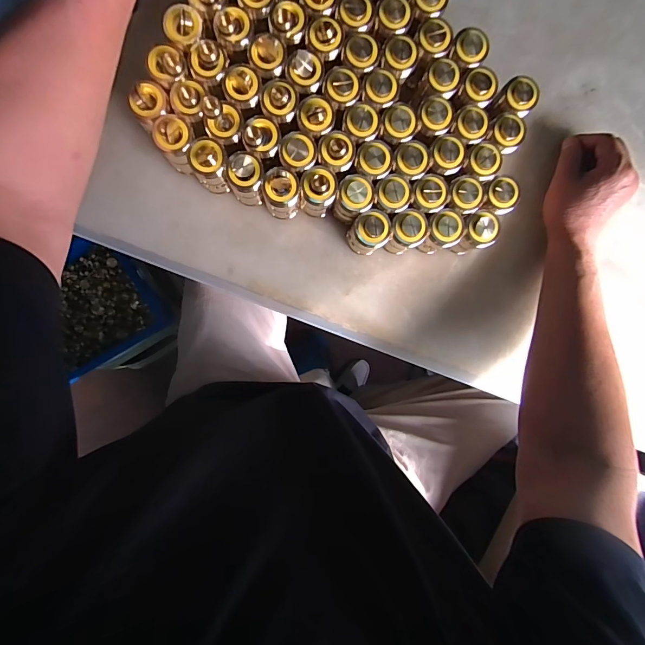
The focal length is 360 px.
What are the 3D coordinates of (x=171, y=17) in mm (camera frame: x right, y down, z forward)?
(-147, -297, 352)

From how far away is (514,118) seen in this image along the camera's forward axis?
0.379 m

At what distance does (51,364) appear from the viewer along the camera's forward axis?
22.5cm

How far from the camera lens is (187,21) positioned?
13.60 inches

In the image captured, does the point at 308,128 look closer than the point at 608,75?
Yes

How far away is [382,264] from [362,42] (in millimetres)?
225

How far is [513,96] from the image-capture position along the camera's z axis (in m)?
0.381

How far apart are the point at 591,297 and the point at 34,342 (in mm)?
472

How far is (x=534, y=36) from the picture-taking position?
0.435 meters

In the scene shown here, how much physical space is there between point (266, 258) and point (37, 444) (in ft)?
0.934

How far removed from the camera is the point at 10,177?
8.90 inches

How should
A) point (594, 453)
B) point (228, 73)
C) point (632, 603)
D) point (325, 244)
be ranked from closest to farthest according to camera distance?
1. point (632, 603)
2. point (594, 453)
3. point (228, 73)
4. point (325, 244)

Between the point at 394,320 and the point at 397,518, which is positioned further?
the point at 394,320

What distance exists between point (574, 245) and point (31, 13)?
50.3cm

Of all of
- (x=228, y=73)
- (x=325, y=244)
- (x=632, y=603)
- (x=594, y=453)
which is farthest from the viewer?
(x=325, y=244)

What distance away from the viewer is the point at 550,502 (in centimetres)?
30.2

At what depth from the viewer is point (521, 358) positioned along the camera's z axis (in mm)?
443

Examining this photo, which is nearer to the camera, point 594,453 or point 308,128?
point 594,453

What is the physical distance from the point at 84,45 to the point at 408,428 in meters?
0.608

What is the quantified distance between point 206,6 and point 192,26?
0.025 m

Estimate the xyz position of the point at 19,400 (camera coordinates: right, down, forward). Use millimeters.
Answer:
(-170, 44, 203)

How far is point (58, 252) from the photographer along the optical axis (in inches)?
10.08

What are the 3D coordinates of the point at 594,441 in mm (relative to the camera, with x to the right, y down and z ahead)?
(234, 102, 311)
